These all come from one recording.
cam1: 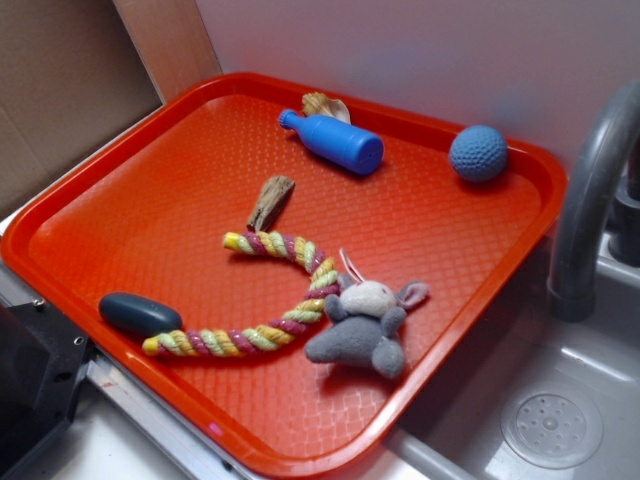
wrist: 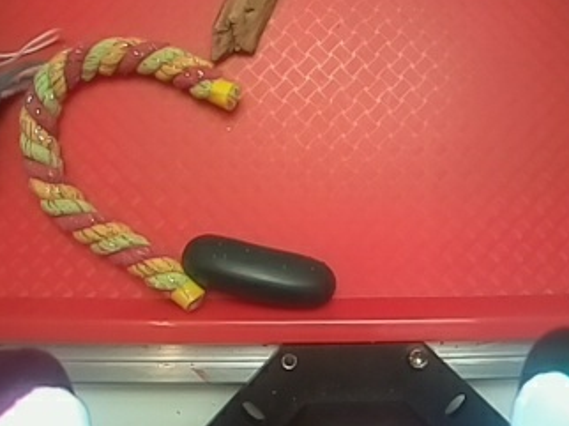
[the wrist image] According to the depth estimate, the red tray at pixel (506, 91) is 290 mm from the camera.
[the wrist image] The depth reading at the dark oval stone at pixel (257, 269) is 264 mm.
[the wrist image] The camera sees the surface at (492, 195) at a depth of 289 mm.
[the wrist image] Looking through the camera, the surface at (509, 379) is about 286 mm away.
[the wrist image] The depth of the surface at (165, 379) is 289 mm.
